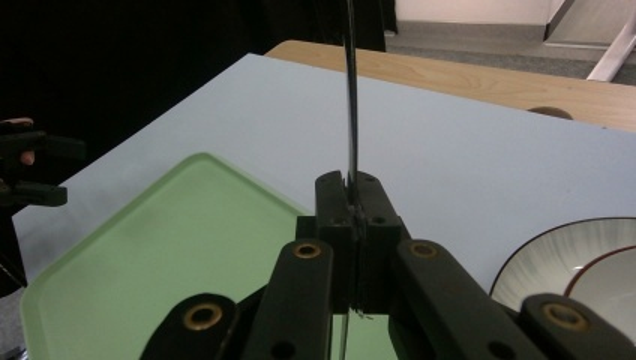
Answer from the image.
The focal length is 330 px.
In terms of distance to the camera, between point <27, 239> and point <92, 36> the larger belongs to point <92, 36>.
The camera sees point <411, 128> at a depth of 37.8 centimeters.
Point <150, 227> lies at roughly 39.7 centimeters from the camera.
A straight line from point <635, 207> to point <372, 38> would be 135.5 centimeters long.
From the lens, point <165, 296> is about 32.0 centimeters away.
Along the camera's viewing axis, point <635, 207> is 24.6 centimeters out.
